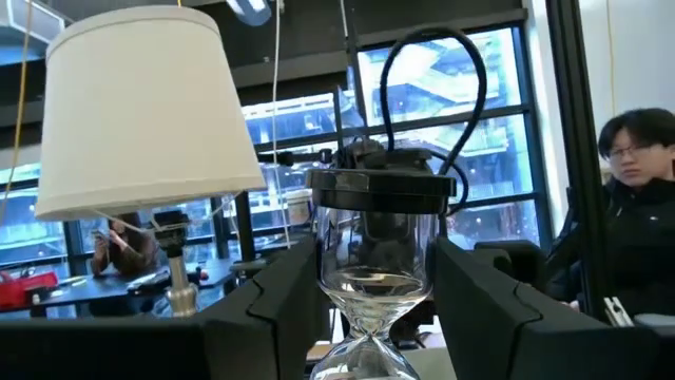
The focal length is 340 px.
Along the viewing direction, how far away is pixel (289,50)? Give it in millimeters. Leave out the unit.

3197

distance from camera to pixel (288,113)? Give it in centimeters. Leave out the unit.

319.9

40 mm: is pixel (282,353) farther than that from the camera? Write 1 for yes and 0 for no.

1

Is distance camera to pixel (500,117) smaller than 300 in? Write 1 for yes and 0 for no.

1

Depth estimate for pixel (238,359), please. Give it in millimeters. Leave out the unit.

48

